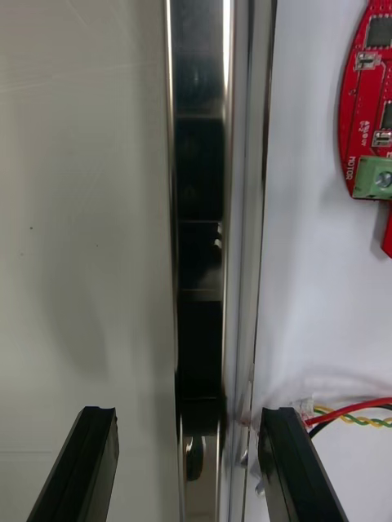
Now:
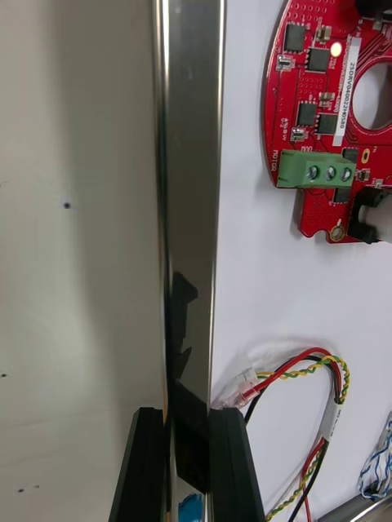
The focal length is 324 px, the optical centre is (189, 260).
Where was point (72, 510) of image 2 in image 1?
out of view
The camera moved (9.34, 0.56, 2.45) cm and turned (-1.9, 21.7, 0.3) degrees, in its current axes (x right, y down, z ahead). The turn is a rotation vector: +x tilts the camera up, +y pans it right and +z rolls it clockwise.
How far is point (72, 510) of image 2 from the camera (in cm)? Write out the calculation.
Match in image 1: out of view, so can't triangulate
Depth ≈ 14.4 cm
